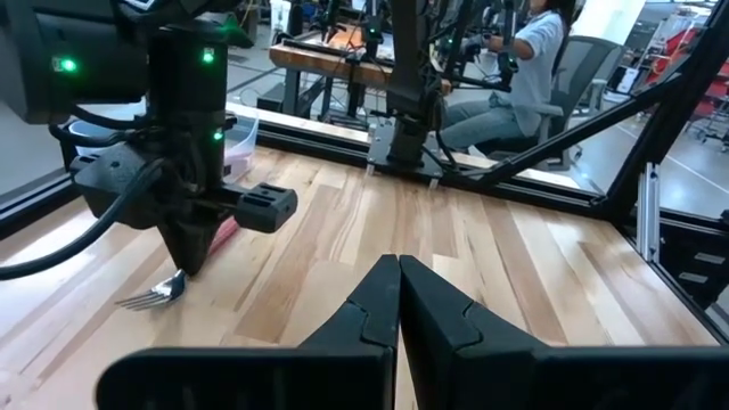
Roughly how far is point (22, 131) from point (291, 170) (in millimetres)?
2717

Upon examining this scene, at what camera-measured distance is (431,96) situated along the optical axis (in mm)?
541

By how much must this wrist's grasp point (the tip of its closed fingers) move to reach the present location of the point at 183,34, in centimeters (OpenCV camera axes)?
(-13.0, -13.3, 13.0)

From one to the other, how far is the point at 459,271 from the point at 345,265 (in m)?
0.133

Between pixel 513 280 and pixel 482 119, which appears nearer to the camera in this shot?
pixel 513 280

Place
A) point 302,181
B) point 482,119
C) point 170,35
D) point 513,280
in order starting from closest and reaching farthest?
point 170,35 → point 513,280 → point 302,181 → point 482,119

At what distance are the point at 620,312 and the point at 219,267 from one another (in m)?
0.436

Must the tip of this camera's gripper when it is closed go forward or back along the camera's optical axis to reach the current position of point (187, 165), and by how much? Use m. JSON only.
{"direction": "forward", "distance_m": 0.160}

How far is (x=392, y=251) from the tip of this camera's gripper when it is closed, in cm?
32.6

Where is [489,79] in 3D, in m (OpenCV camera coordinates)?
(0.580, -0.612, 1.744)

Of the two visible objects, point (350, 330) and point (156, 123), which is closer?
point (350, 330)

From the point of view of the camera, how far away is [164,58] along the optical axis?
0.244 metres

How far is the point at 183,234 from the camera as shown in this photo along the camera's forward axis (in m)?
0.293

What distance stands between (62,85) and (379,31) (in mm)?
1506

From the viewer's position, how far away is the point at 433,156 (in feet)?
2.055

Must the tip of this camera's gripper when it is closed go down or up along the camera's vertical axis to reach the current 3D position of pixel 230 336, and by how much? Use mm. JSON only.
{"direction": "down", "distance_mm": 84}

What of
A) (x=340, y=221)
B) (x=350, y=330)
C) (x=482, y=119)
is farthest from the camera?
(x=482, y=119)

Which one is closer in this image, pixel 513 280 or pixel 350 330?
pixel 350 330

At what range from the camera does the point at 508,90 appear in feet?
5.374

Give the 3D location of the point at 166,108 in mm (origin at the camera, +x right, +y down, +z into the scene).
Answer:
(-141, -70, 257)

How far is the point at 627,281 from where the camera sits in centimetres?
46.6

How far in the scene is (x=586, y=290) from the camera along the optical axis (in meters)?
0.433

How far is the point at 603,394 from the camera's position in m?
0.036

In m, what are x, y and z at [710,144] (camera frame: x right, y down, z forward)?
(4.867, -0.908, 5.176)

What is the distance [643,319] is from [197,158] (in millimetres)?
480

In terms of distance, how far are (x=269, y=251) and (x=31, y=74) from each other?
0.243 metres

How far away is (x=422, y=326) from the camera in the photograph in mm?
77
